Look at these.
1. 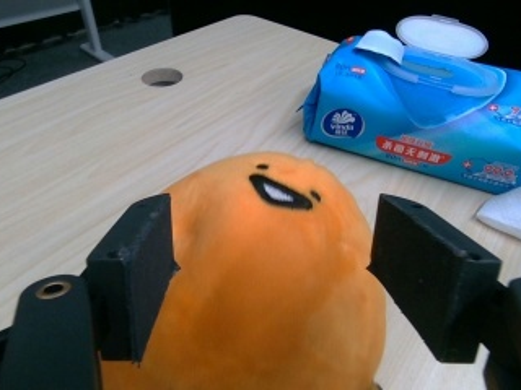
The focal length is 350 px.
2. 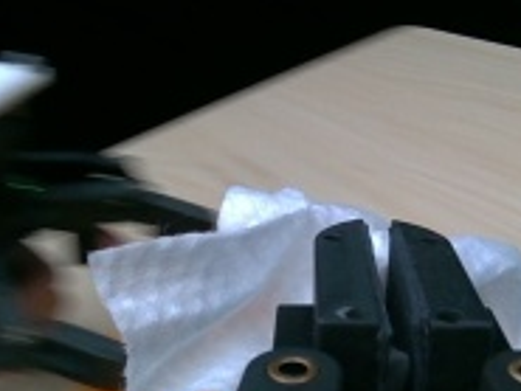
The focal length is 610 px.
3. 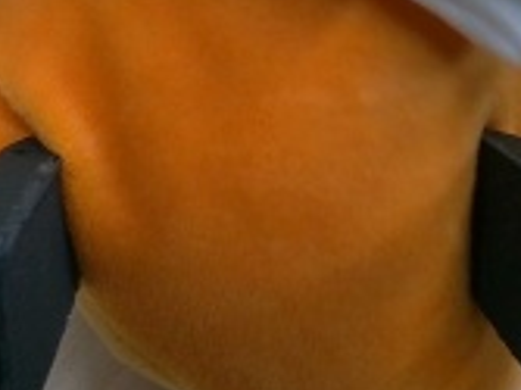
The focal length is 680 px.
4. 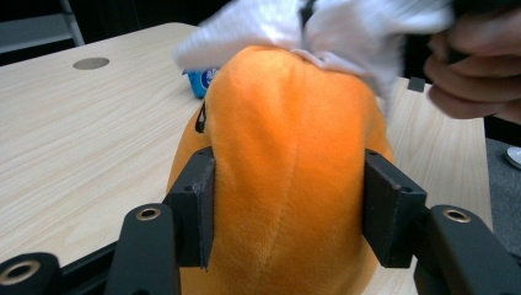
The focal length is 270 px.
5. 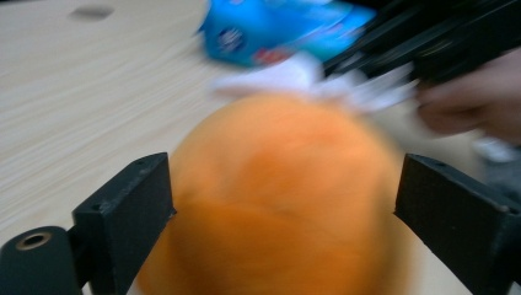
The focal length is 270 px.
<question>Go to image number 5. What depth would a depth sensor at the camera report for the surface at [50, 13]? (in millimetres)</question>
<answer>Approximately 360 millimeters.</answer>
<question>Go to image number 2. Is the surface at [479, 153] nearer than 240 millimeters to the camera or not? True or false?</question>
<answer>False.</answer>
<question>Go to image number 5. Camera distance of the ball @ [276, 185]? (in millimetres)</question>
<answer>Approximately 125 millimeters.</answer>
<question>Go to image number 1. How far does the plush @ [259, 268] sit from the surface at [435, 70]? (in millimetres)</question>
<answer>Approximately 273 millimeters.</answer>
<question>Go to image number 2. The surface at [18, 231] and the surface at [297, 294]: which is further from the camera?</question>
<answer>The surface at [18, 231].</answer>
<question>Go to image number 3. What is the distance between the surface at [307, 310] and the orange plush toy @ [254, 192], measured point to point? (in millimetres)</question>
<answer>Approximately 16 millimeters.</answer>
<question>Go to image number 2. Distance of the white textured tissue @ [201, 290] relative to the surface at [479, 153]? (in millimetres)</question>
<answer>Approximately 397 millimeters.</answer>
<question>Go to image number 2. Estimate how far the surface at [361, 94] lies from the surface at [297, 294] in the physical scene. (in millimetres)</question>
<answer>Approximately 517 millimeters.</answer>
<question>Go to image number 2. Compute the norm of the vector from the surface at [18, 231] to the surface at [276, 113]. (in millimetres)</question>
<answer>Approximately 350 millimeters.</answer>
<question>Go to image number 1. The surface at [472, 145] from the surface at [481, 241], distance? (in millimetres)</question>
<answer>Approximately 76 millimeters.</answer>
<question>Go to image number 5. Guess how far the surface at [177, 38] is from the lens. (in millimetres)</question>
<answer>Approximately 360 millimeters.</answer>
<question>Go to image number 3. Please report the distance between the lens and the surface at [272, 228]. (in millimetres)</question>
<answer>Approximately 78 millimeters.</answer>
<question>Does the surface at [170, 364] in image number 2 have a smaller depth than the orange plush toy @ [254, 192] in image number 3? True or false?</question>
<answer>False.</answer>
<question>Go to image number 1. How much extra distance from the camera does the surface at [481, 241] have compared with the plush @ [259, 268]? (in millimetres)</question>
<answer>Approximately 151 millimeters.</answer>
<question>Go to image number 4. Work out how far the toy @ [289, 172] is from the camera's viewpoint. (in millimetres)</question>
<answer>Approximately 77 millimeters.</answer>
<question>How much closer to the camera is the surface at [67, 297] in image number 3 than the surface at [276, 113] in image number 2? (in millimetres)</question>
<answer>512 millimeters.</answer>
